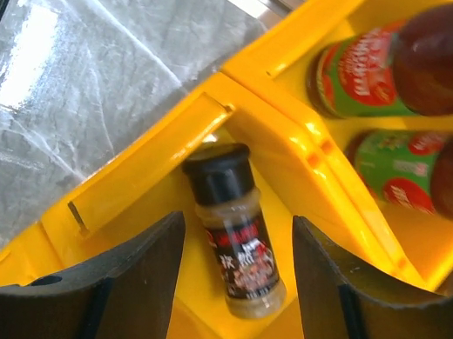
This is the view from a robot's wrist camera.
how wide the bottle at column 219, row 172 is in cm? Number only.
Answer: 3.4
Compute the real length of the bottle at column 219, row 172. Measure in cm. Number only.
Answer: 11.0
